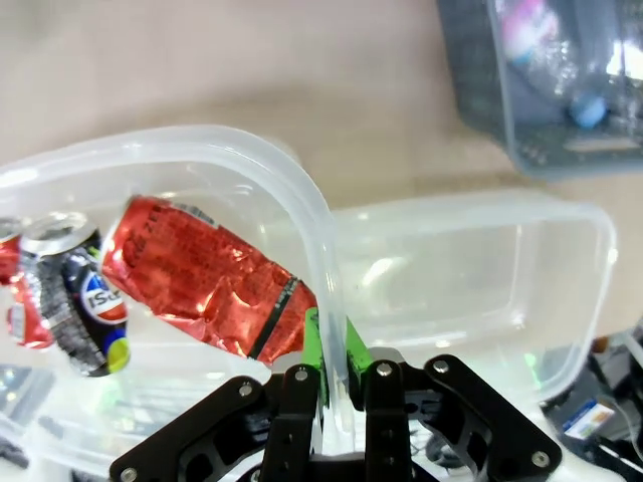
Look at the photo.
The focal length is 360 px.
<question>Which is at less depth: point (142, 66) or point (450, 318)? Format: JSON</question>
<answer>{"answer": "point (142, 66)"}</answer>
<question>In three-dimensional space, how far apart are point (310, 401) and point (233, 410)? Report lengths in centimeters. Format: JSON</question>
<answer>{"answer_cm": 2.2}</answer>
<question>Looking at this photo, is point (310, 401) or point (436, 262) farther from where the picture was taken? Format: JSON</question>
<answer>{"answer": "point (436, 262)"}</answer>
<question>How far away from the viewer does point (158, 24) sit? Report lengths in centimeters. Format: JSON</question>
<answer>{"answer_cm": 25.5}</answer>
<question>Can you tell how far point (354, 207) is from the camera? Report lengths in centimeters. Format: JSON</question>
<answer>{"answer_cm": 32.7}</answer>
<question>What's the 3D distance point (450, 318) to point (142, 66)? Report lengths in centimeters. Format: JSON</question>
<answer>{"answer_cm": 40.0}</answer>
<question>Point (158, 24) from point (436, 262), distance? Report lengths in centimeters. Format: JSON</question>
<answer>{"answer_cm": 34.4}</answer>
